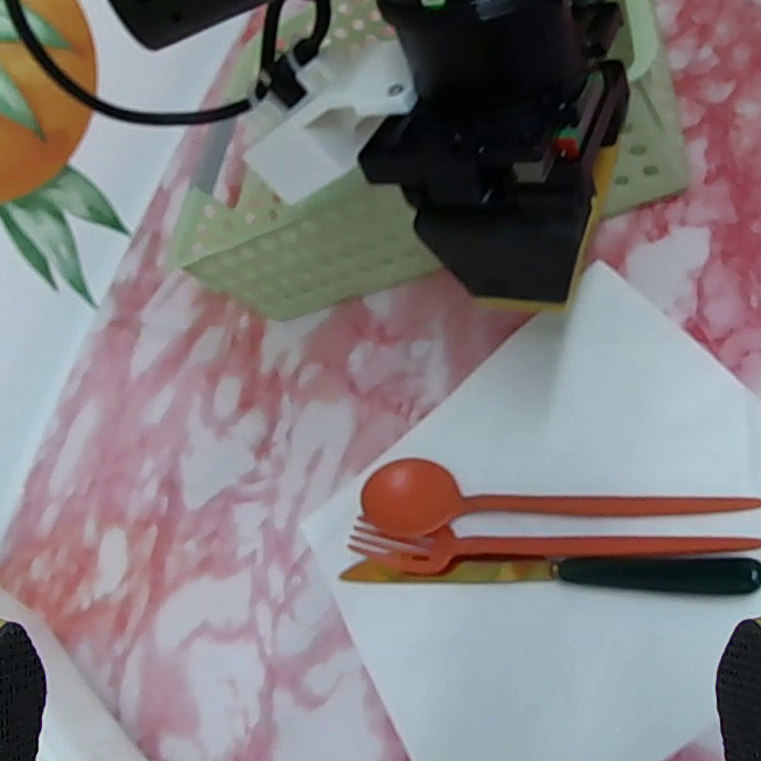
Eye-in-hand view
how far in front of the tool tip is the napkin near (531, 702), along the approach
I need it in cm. 10.1 centimetres
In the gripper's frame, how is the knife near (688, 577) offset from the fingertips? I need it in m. right: 0.121 metres, down: 0.123 metres, forward: 0.110 metres
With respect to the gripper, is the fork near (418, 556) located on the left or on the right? right
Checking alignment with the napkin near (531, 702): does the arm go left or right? right
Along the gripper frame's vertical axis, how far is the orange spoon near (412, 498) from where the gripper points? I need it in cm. down: 15.1 centimetres
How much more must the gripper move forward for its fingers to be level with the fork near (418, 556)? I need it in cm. 18.0 centimetres
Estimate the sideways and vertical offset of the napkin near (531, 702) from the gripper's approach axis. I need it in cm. right: 6.9 centimetres, down: 17.9 centimetres
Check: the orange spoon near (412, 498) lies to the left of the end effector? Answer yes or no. no
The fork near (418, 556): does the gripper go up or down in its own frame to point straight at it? down
